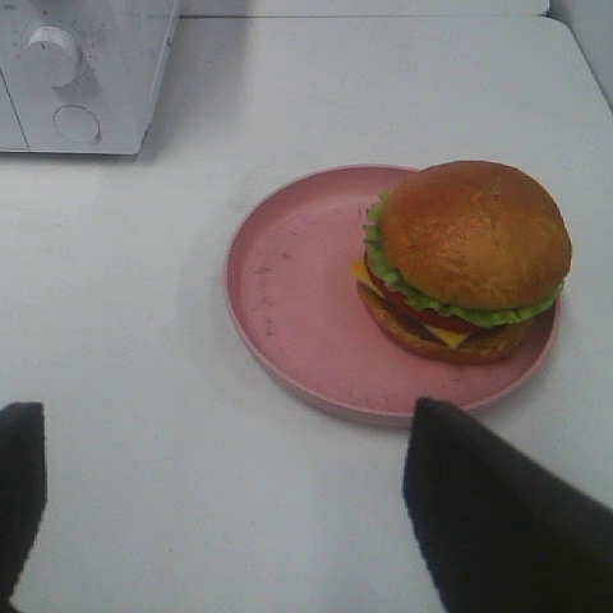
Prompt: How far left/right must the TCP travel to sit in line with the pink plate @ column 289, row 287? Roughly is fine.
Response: right: 5 cm

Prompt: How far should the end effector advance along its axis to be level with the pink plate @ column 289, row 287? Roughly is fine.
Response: about 31 cm

